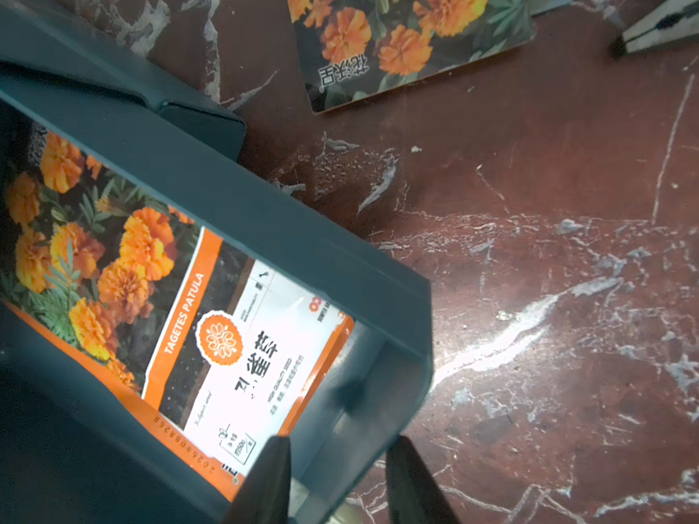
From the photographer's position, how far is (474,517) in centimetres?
23.2

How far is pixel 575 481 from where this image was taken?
8.15 inches

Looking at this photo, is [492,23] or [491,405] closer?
[492,23]

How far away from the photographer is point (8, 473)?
16.7 centimetres

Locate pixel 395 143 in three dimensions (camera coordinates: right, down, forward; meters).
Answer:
(0.026, -0.063, 0.194)

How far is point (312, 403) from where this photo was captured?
14.9 centimetres

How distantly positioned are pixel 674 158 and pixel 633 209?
0.025 m

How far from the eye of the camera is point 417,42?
17.0 cm

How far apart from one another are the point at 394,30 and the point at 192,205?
143 millimetres

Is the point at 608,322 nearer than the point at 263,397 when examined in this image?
No

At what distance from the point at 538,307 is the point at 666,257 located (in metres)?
0.059

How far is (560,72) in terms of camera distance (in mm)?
166

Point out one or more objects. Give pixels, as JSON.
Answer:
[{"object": "pulled-out teal drawer", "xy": [227, 181]}]

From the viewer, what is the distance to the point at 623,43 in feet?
0.478

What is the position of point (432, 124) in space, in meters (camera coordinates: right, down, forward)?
(0.045, -0.070, 0.187)

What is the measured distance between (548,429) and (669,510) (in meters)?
0.070

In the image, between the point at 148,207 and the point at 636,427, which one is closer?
the point at 148,207

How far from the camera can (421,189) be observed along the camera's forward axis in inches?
7.71
